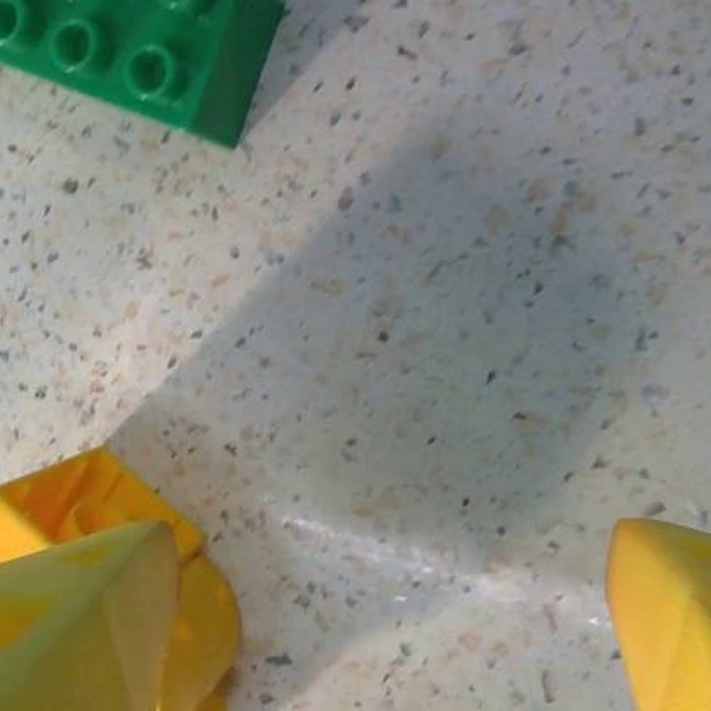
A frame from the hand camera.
Panning which way, left or right, would carry the green lego at (91, 11) out of view before it ever reaches the centre?
Answer:
Right.
Ranked by vertical place in the image, with rank 1 nearest the top edge, which of the green lego at (91, 11) or the yellow-orange lego at (40, 515) has the higher-numbered rank?
Answer:
The yellow-orange lego.
